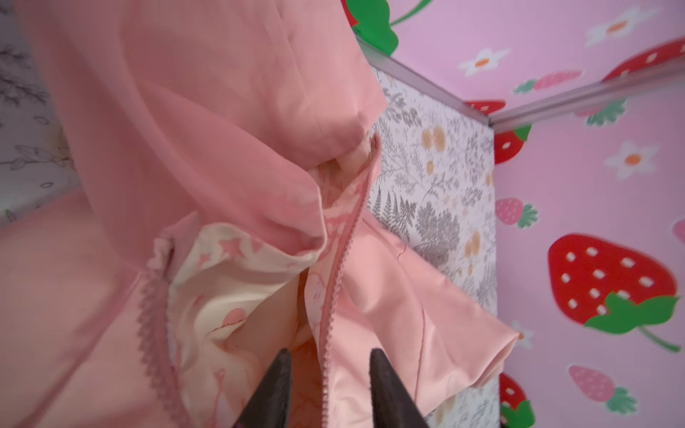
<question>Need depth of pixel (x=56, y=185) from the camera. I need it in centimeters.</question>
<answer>In camera coordinates, pixel (x=56, y=185) has a depth of 12.1 centimeters.</answer>
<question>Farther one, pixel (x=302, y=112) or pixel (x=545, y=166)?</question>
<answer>Between pixel (x=302, y=112) and pixel (x=545, y=166), the greater distance from the camera belongs to pixel (x=545, y=166).</answer>
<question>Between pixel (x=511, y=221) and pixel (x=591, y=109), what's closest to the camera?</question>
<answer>Weighing pixel (x=511, y=221) against pixel (x=591, y=109) for camera distance, the nearer is pixel (x=591, y=109).</answer>
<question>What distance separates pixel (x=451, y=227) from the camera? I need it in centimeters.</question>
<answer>The z-distance from the camera to pixel (x=451, y=227) is 40.5 centimeters.</answer>
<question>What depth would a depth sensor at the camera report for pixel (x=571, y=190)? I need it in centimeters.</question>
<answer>Relative to the camera, pixel (x=571, y=190) sits at a depth of 49.8 centimeters.</answer>
